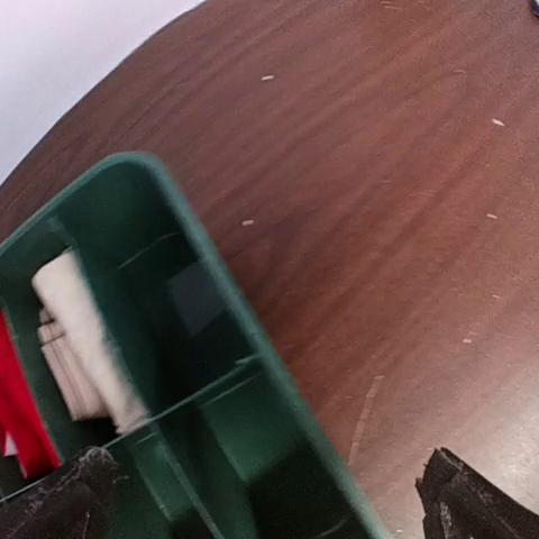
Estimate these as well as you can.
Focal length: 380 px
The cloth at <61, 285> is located 15 cm from the end effector's fingertips.
